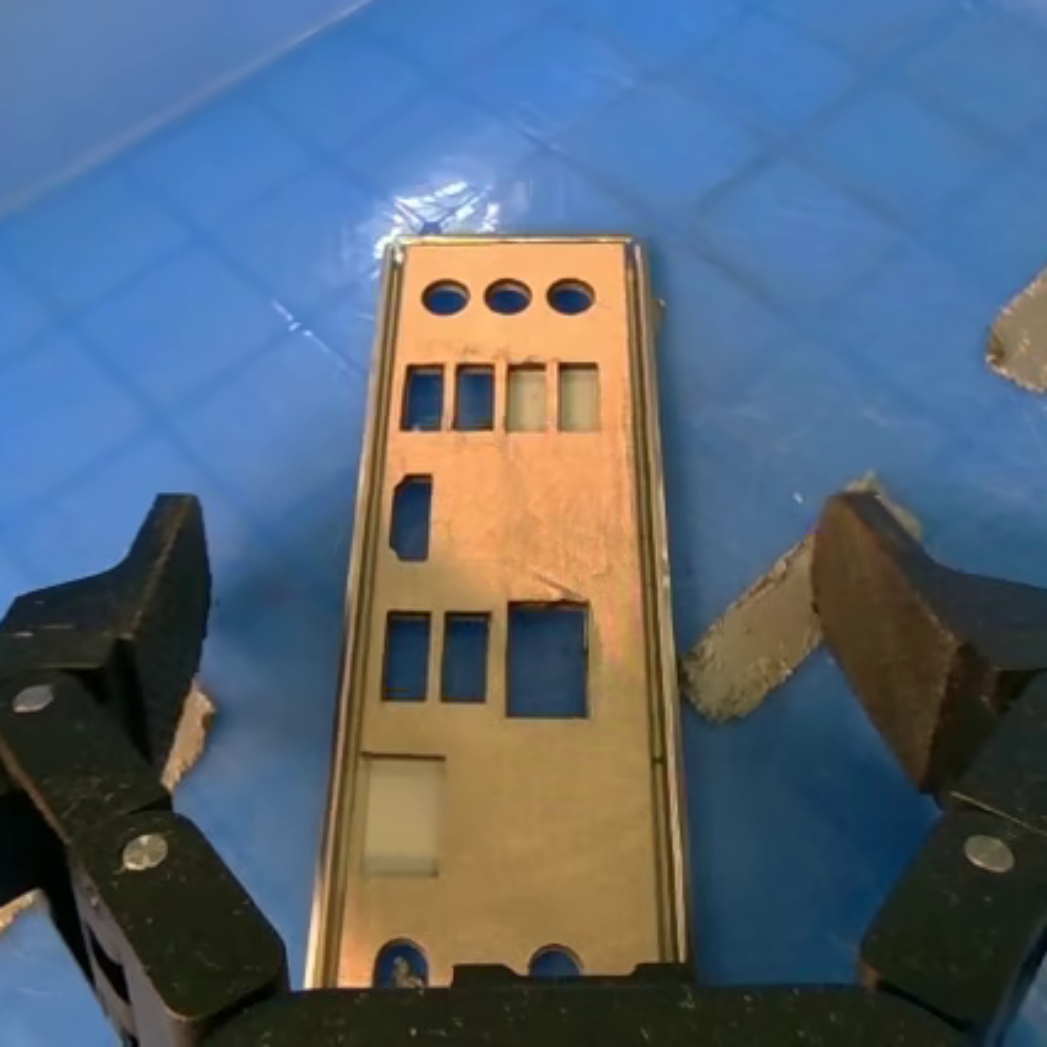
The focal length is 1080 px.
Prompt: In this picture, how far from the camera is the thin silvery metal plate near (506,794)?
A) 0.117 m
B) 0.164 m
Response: B

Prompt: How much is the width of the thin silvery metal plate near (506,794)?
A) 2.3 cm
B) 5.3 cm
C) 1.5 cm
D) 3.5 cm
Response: B

